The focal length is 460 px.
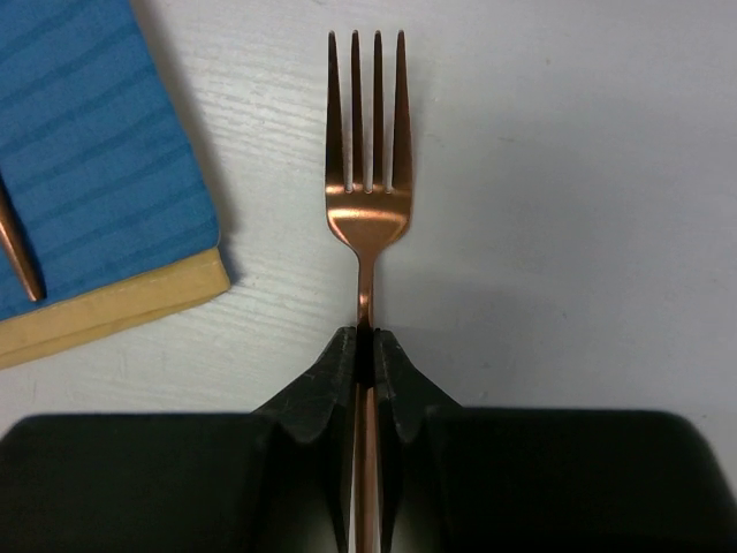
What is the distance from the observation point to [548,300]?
0.144 metres

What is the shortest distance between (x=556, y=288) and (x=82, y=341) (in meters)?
0.161

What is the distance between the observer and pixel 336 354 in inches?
4.59

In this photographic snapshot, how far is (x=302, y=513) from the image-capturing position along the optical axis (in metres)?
0.060

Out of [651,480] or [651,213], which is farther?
[651,213]

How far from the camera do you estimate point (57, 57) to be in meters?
0.132

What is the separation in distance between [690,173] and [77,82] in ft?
0.601

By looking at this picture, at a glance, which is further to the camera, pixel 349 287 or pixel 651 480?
pixel 349 287

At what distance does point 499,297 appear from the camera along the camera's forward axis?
0.145m

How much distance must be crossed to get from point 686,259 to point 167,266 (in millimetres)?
162

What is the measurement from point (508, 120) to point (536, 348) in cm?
7.2

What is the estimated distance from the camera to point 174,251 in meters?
0.140

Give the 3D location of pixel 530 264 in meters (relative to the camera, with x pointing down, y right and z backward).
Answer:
(-0.003, 0.052, -0.142)

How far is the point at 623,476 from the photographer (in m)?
0.031

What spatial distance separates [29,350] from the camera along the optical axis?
0.158 metres

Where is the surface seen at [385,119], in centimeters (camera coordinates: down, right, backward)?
(-4.6, 0.6, -13.4)

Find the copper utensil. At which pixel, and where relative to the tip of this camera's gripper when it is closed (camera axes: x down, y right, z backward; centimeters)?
[17,248], offset (-2.9, -11.2, 0.4)

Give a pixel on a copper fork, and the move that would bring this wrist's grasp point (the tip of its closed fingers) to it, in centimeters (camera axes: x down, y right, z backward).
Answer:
[369, 216], offset (-3.8, 0.1, 1.3)
